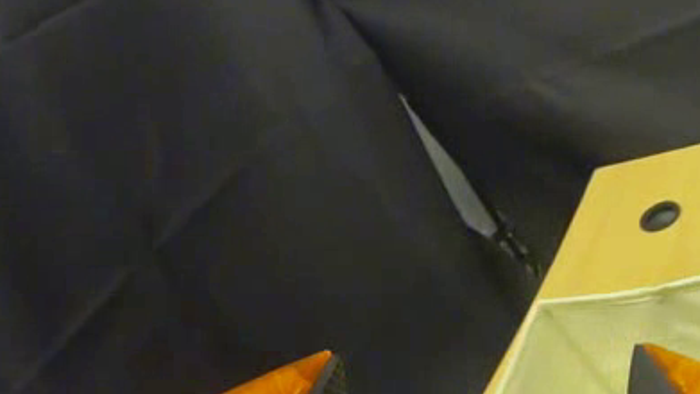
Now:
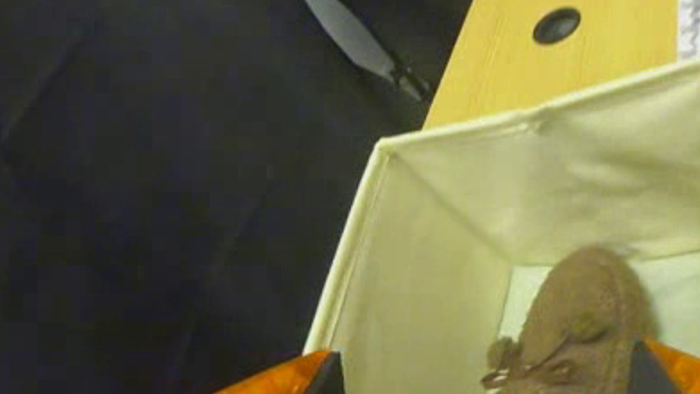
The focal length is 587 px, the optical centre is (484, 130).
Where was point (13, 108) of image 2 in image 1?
[169, 216]
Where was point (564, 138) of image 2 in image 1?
[673, 307]
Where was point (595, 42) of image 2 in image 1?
[691, 232]
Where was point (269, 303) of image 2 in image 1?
out of view
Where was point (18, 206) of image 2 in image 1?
[157, 301]
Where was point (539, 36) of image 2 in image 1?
[645, 224]
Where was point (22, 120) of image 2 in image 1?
[175, 229]
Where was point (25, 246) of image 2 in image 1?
[155, 336]
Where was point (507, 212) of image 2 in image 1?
[620, 359]
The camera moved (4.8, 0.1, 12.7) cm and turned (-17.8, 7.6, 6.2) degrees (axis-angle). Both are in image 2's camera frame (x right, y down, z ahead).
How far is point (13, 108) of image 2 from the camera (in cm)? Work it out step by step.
In image 1: (169, 216)
Lens distortion: too large to triangulate
Estimated depth ≈ 53.0 cm
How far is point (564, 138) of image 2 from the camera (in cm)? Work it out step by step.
In image 1: (673, 307)
Lens distortion: too large to triangulate
Estimated depth ≈ 28.5 cm
